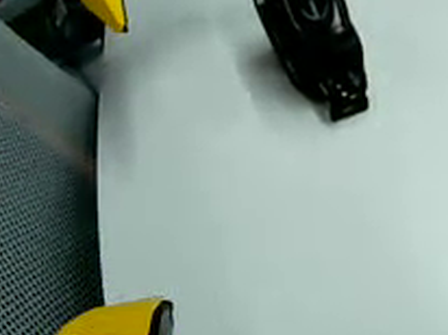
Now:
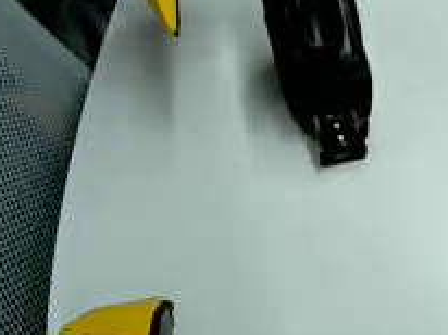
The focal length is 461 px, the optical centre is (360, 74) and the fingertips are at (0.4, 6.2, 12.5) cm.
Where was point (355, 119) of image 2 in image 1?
[354, 78]
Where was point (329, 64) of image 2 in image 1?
[324, 35]
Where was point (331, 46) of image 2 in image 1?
[324, 19]
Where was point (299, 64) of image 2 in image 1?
[298, 38]
